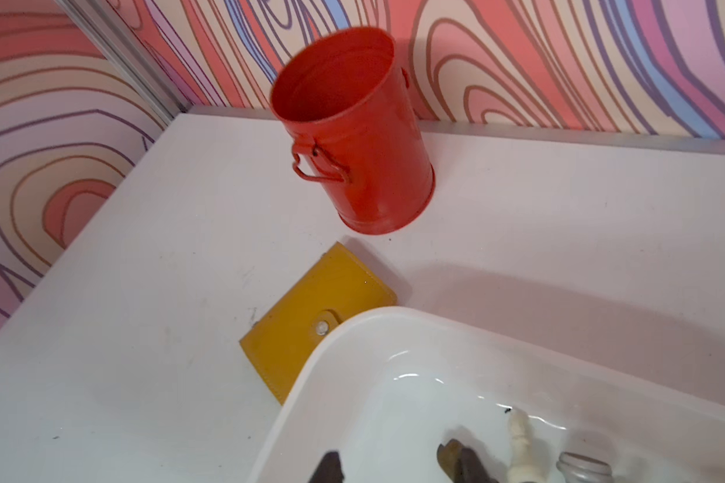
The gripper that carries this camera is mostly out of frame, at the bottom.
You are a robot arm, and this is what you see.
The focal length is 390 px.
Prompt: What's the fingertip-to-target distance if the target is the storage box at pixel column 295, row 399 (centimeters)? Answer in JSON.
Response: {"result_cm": 14.2}

